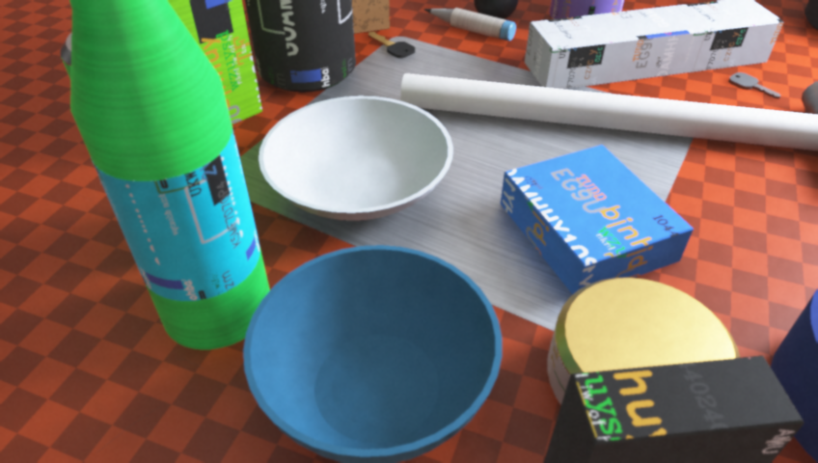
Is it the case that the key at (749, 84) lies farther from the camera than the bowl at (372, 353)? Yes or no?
Yes

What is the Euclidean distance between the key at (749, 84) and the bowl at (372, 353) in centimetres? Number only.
40

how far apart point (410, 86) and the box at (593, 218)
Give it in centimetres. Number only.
19

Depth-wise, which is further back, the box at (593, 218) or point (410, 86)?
point (410, 86)

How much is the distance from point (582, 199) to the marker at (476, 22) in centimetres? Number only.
27

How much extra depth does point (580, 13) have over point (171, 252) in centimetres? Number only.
29

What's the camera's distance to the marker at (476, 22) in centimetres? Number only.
59

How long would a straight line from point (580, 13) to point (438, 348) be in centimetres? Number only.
39

